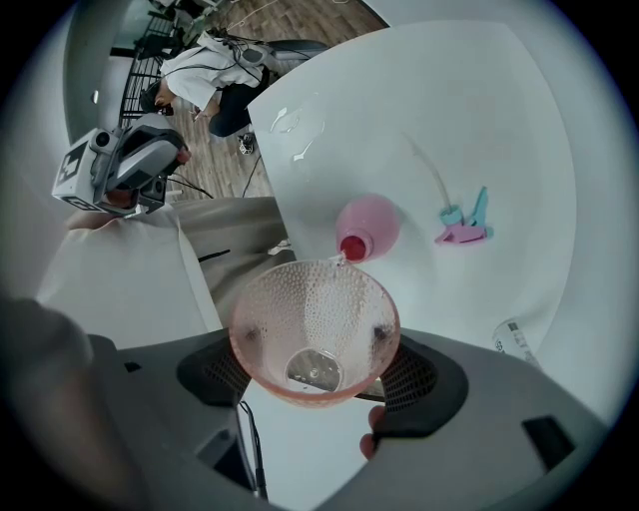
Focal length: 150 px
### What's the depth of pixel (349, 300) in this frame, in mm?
89 mm

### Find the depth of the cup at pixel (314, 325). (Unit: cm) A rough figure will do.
10 cm

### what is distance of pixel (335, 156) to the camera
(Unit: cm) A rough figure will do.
23 cm

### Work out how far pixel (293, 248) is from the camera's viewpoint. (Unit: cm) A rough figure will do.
32 cm

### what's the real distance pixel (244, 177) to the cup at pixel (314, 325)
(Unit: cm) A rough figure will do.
158 cm

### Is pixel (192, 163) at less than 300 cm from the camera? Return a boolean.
True

